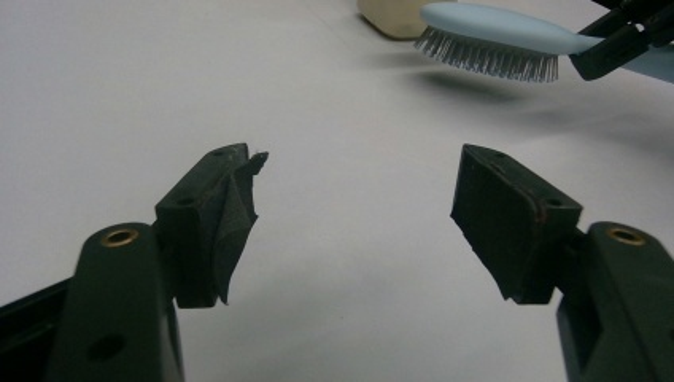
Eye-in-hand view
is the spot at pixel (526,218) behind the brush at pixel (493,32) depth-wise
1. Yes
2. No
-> 2.
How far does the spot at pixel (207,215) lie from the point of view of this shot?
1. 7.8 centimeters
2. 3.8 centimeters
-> 1.
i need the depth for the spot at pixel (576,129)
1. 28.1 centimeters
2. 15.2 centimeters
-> 1.
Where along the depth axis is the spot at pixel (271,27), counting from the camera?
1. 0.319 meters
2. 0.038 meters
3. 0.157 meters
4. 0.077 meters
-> 1.
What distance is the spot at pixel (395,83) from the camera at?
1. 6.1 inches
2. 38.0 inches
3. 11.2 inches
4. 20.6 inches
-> 3.
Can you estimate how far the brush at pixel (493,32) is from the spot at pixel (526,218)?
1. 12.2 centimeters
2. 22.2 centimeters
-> 2.
